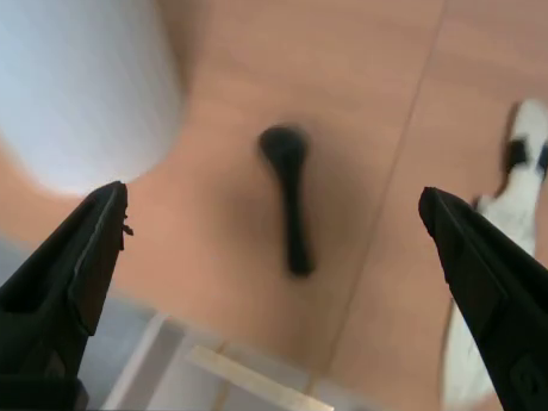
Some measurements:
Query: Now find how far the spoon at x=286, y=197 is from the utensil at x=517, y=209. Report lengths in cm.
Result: about 18.7 cm
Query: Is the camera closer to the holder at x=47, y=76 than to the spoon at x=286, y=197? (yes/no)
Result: yes
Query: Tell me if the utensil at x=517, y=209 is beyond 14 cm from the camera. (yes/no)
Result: yes
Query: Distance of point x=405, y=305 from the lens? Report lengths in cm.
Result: about 29.5 cm
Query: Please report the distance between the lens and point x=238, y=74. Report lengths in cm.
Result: about 42.3 cm
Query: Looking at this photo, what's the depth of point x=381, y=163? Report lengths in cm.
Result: about 36.7 cm
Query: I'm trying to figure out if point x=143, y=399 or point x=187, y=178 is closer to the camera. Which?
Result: point x=187, y=178
